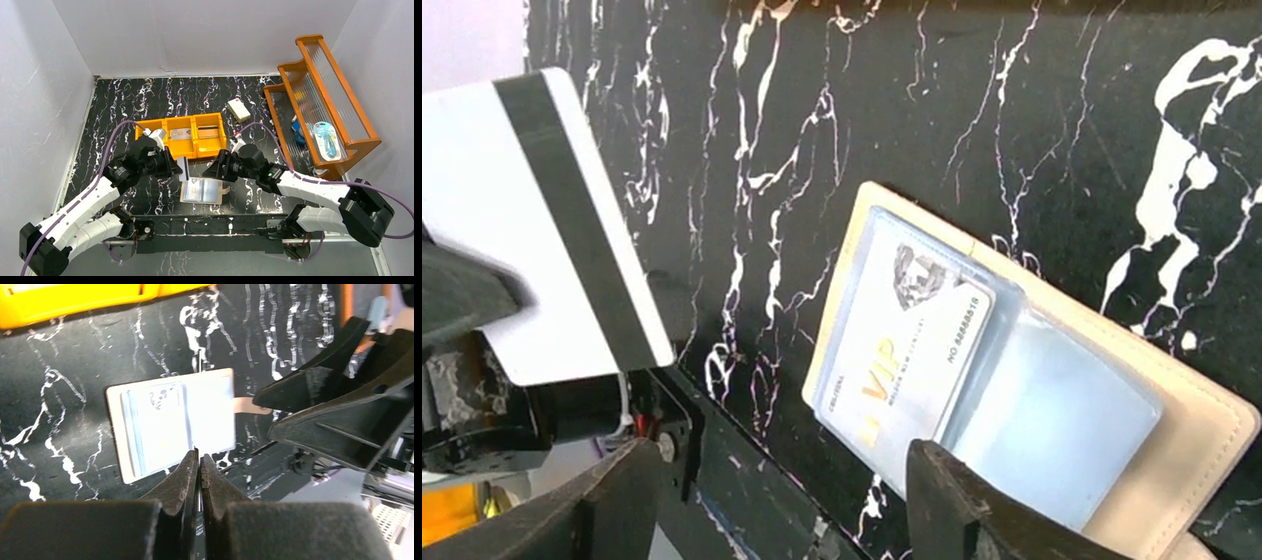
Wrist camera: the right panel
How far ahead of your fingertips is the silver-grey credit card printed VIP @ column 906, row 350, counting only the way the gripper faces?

7.9cm more.

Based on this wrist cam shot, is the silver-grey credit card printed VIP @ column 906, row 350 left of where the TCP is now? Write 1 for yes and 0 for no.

0

